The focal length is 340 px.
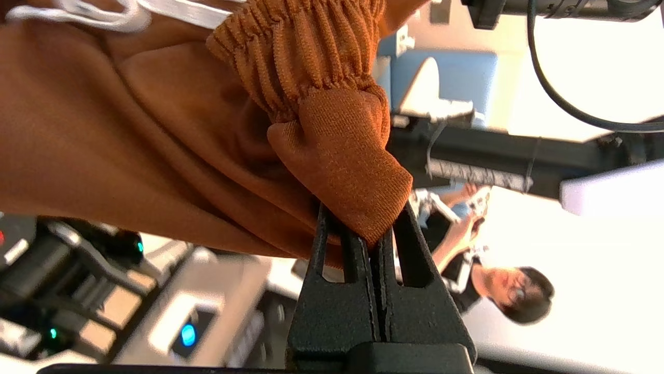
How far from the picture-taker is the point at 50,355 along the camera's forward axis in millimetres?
689

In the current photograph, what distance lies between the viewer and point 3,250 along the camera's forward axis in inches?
25.32

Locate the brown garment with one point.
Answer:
[155, 130]

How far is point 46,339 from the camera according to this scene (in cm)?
69.6

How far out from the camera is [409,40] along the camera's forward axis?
1.34 meters
